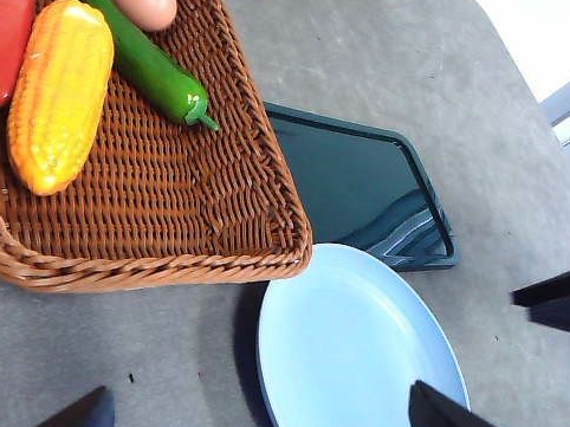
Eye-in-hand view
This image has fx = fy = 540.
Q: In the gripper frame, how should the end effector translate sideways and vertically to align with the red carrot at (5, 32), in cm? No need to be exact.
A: left by 15 centimetres; up by 9 centimetres
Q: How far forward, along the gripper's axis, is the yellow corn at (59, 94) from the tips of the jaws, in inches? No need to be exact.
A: 8 inches
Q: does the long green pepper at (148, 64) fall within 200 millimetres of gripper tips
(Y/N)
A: N
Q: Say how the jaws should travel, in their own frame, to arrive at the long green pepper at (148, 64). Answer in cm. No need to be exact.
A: left by 8 centimetres; up by 7 centimetres; forward by 29 centimetres
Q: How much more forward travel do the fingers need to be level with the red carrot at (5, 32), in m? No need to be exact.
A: 0.23 metres
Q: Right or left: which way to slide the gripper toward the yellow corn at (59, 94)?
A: left
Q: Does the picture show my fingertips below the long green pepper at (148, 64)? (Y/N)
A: Y
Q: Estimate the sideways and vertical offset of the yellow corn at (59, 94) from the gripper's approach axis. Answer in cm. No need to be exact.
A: left by 11 centimetres; up by 6 centimetres
